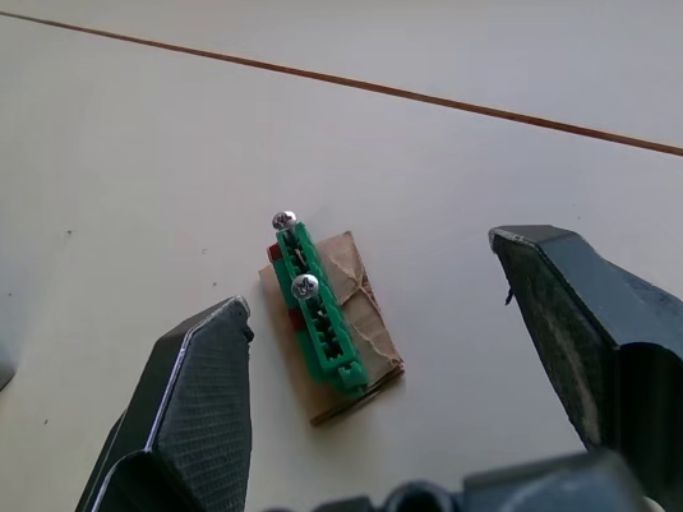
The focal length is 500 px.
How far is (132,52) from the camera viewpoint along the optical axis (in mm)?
246

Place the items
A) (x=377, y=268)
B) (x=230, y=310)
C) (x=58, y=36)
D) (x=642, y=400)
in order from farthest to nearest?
(x=58, y=36), (x=377, y=268), (x=230, y=310), (x=642, y=400)

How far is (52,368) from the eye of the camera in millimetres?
160

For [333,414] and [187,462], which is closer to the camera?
[187,462]

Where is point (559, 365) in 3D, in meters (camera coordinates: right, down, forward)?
(0.034, 0.017, 0.078)

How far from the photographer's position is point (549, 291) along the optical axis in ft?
0.248

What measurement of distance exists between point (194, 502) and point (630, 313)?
6.5cm

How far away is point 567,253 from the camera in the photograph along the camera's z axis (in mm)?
77

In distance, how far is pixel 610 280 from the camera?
0.235 feet

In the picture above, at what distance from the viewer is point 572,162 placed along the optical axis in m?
0.143

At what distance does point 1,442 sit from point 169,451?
0.409 ft

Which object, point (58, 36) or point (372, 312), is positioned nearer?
point (372, 312)

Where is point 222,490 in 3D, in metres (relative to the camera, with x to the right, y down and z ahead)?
(-0.019, 0.037, 0.076)

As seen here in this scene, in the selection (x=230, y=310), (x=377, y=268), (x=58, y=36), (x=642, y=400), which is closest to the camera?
(x=642, y=400)

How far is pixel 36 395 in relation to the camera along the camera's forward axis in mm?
156

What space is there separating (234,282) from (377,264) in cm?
4.5

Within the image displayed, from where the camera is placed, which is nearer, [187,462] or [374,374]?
[187,462]

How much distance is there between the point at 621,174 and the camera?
0.139m

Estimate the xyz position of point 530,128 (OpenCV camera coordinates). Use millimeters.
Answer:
(57, -39, 152)

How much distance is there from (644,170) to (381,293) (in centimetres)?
8.1

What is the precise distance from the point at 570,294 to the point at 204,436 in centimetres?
5.7

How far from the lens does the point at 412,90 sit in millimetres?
168

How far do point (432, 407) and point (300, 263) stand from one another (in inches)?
1.97
